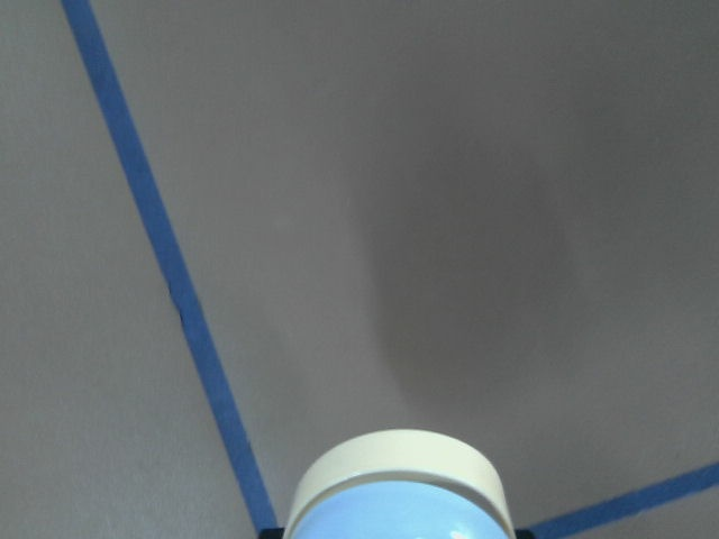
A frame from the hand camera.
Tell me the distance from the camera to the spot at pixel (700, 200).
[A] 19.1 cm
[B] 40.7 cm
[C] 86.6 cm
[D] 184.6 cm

[A]

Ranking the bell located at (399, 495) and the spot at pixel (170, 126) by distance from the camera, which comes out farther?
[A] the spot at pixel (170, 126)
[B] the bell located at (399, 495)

[A]

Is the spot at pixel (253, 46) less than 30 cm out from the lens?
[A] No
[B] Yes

[B]

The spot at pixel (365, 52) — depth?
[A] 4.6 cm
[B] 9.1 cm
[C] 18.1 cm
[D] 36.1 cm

[C]

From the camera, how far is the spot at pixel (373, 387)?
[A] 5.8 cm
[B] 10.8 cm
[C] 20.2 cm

[C]

